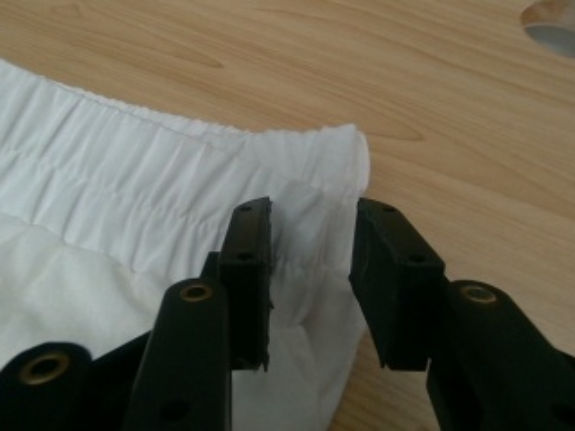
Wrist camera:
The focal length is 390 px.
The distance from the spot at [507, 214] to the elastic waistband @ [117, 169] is 14.2 cm.
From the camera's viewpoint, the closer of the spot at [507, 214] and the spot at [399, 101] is the spot at [507, 214].
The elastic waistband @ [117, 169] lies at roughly 13.7 cm from the camera.
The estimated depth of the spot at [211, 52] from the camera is 19.0 cm.
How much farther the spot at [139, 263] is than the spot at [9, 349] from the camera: 2.2 cm.
